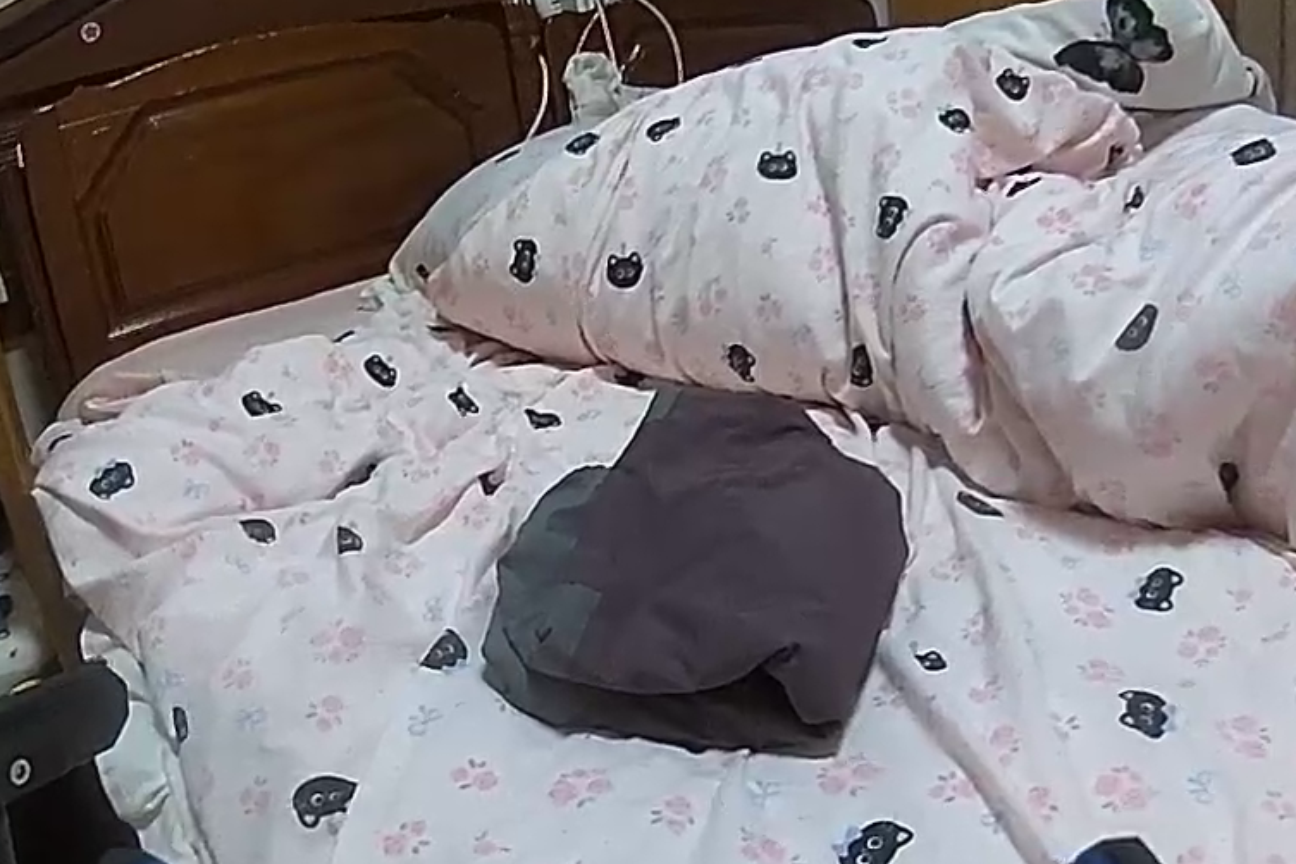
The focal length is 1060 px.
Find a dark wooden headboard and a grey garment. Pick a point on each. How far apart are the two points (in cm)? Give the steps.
Dark wooden headboard: at (207, 123), depth ≈ 119.1 cm
Grey garment: at (704, 589), depth ≈ 48.9 cm
Gap in the image plane ≈ 79.3 cm
Depth gap = 119.1 - 48.9 = 70.2 cm
Distance = sqrt(gap in the image plane^2 + depth gap^2) = sqrt(79.3^2 + 70.2^2) = 105.9 cm
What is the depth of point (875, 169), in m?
0.723
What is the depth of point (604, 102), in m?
1.414
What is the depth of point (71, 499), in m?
0.655
